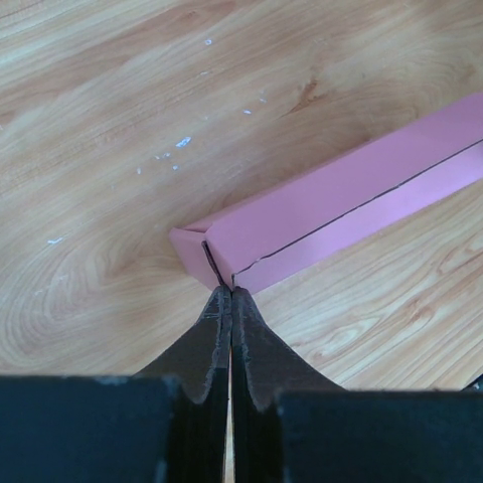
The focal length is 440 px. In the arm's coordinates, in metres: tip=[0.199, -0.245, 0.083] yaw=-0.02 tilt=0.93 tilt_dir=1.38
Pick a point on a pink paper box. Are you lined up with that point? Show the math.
Pink paper box: at (270, 235)
Where the gripper would land if lowered straight down: (196, 282)
Gap right in the picture: about 0.009 m
Gap up in the picture: about 0.020 m
Picture right, in the arm's axes = (cos(yaw), sin(yaw)) = (cos(-0.02), sin(-0.02)) = (1.000, -0.020)
Picture up, in the arm's axes = (-sin(yaw), cos(yaw)) = (0.020, 1.000)
Move = gap right * picture right + gap up * picture up = 0.009 * (1.000, -0.020) + 0.020 * (0.020, 1.000) = (0.009, 0.020) m
Target = tip + move = (0.199, -0.245) + (0.009, 0.020) = (0.208, -0.225) m
Length of the move = sqrt(0.009^2 + 0.020^2) = 0.022 m
Lined up (within 0.02 m)? 0.022 >= 0.02, so no
